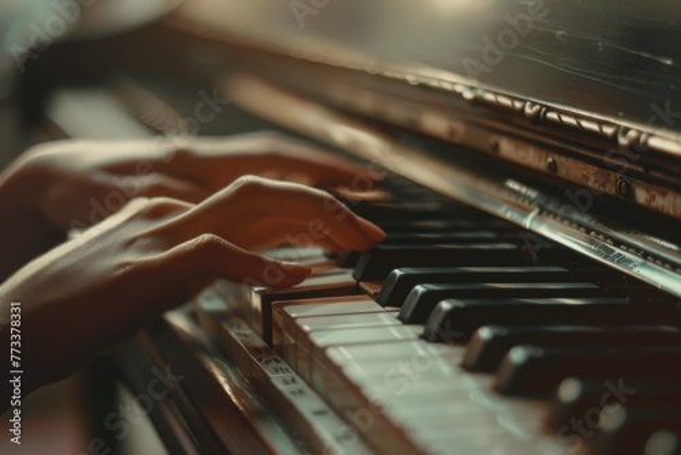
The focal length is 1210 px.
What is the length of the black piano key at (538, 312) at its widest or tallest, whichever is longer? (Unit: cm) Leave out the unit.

8.5

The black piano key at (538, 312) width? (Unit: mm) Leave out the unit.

8

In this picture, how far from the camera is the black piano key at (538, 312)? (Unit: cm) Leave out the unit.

42.2

